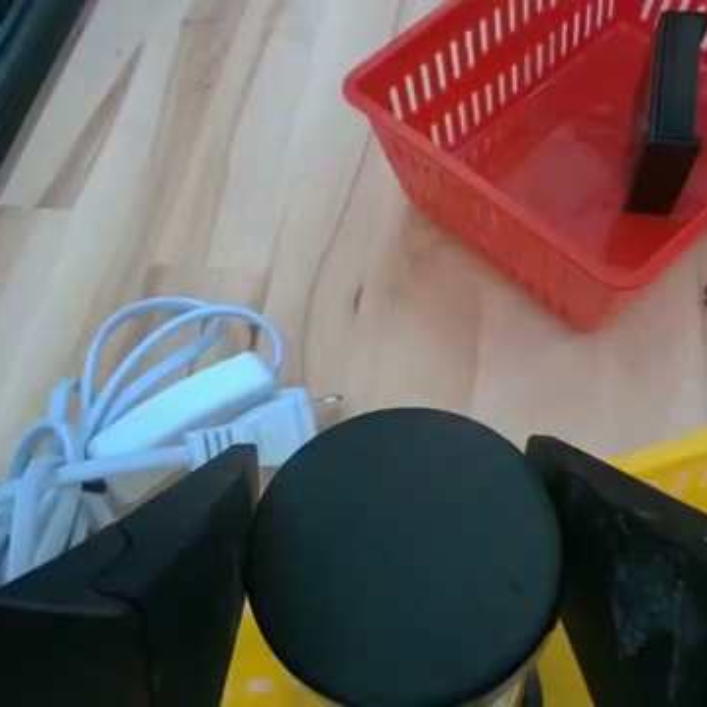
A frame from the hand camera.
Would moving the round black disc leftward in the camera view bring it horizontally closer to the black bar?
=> no
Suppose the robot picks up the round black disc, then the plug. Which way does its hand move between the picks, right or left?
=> left
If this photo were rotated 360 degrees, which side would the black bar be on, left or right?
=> right
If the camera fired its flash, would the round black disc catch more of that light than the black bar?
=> yes
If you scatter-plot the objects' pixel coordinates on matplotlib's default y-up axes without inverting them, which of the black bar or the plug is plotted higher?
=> the plug
